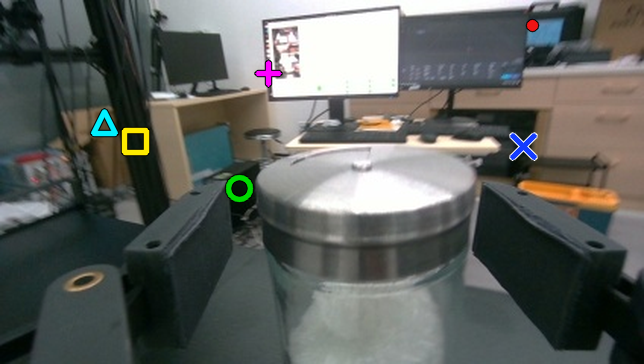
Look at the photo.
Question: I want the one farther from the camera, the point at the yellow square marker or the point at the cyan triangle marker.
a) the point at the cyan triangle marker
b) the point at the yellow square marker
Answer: a

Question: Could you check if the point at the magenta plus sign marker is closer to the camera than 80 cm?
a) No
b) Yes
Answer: a

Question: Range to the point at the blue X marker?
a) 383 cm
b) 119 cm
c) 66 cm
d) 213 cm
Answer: d

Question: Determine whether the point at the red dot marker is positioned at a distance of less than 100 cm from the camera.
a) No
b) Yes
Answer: a

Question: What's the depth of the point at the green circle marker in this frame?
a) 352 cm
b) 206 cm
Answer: b

